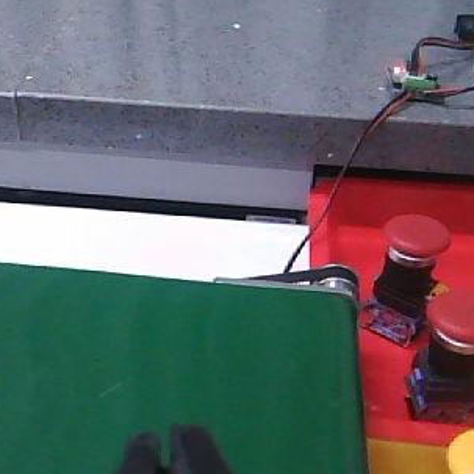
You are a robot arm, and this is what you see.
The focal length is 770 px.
Could you tell me the width of the red button at (413,235), in cm? No need to be exact. Leave out the unit.

3

How far from the camera would you say the red button at (413,235) is, in cm? No need to be exact. Leave out the unit.

45

